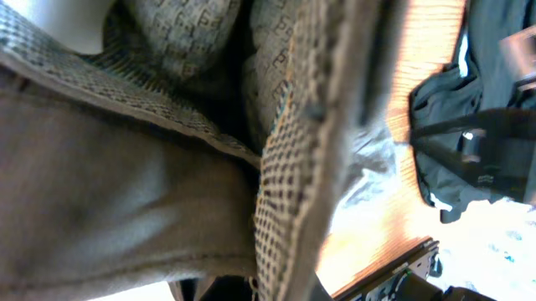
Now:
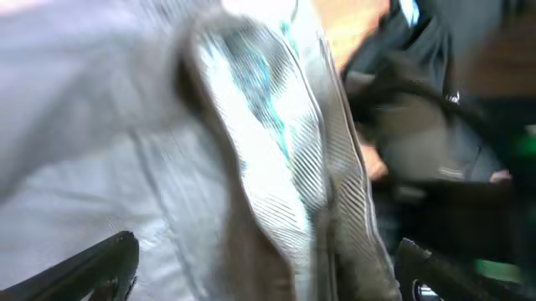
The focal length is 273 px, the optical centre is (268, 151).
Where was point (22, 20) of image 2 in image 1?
out of view
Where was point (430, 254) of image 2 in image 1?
on the gripper
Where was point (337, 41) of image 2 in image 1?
[417, 67]
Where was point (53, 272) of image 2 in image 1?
on the gripper
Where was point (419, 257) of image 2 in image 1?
on the gripper
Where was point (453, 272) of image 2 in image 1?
on the gripper
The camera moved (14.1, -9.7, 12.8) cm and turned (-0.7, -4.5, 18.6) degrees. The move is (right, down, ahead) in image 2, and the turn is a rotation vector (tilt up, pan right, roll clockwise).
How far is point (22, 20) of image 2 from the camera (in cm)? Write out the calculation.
Match in image 1: out of view, so can't triangulate
Estimated depth: about 15.7 cm
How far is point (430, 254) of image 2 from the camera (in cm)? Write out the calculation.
Match in image 1: it moves with the camera, so can't triangulate
Estimated depth: about 7.7 cm
